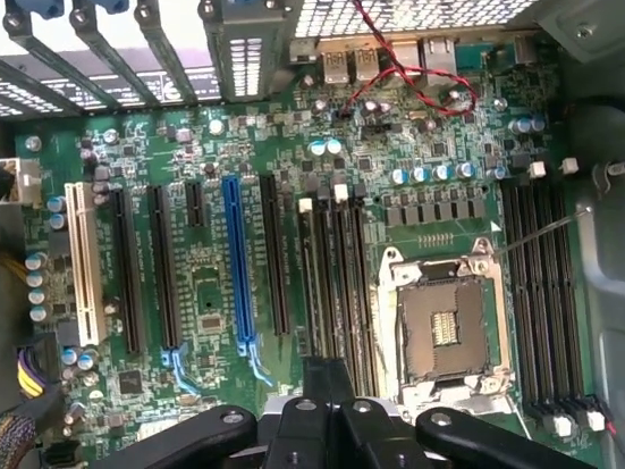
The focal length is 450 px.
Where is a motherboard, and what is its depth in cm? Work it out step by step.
Pixel: (217, 244)
Edges: (30, 302), (578, 250)
Size in the image = √((578 - 30)² + (302 - 250)²) = 550 px
Physical size ≈ 31.8 cm
Depth = focal length · physical size / size in the image = 450 · 31.8 / 550 = 26.0 cm
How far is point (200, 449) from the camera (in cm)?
8.3
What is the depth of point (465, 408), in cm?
25.3
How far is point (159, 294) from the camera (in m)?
0.242
